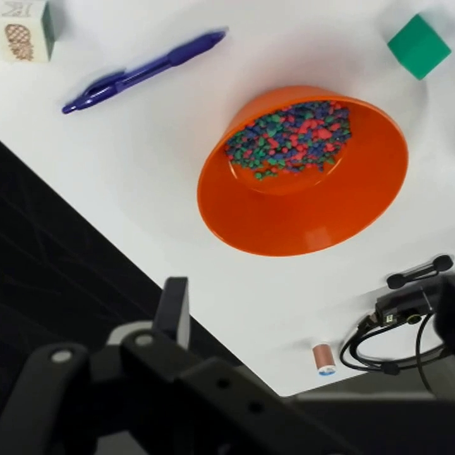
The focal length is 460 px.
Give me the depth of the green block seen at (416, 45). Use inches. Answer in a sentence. Looking through the camera, the green block seen at (416, 45) is about 13.4 in away.
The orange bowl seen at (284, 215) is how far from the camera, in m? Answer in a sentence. From the lens, the orange bowl seen at (284, 215) is about 0.461 m away.
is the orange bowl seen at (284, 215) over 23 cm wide nope
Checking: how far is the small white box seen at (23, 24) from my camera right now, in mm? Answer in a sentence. From the lens, the small white box seen at (23, 24) is about 293 mm away.
